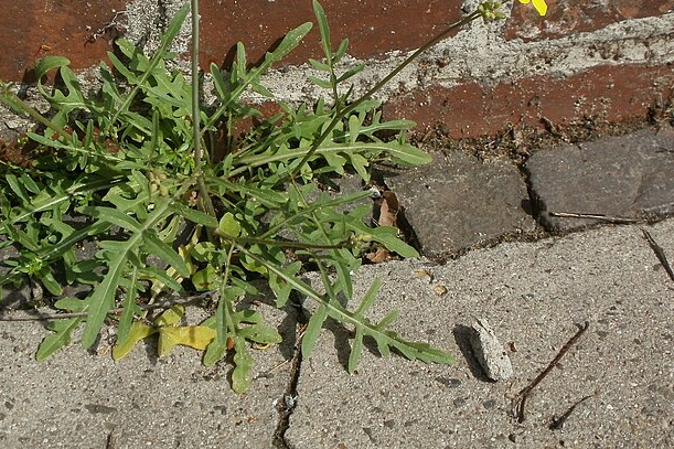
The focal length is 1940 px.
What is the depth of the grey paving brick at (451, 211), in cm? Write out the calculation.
Opposite edges: (403, 218), (525, 182)
True size ≈ 5.6 cm
Apparent size = √((525 - 403)² + (218 - 182)²) = 127 px
Distance = focal length · true size / apparent size = 1940 · 5.6 / 127 = 85.5 cm
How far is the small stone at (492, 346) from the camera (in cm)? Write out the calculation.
Opposite edges: (473, 322), (507, 380)
True size ≈ 2.7 cm
Apparent size = √((507 - 473)² + (380 - 322)²) = 67 px
Distance = focal length · true size / apparent size = 1940 · 2.7 / 67 = 78.2 cm
